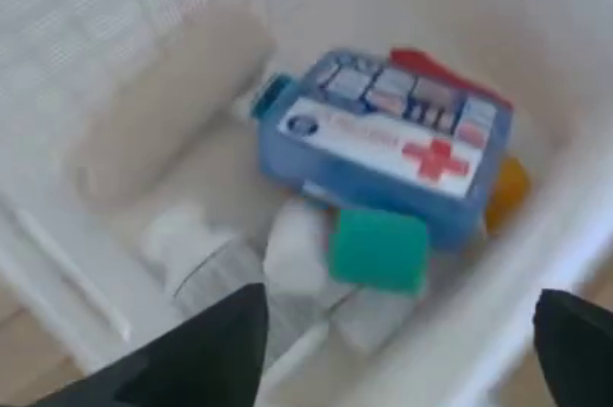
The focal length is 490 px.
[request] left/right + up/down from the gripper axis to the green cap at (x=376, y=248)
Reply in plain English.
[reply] To center the green cap at (x=376, y=248) on the tool axis, the gripper moves 0.1 centimetres to the right and 6.4 centimetres down.
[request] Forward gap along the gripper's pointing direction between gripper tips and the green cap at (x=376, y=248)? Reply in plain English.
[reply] Along where the gripper points, the separation between its tips and the green cap at (x=376, y=248) is 18.5 centimetres.
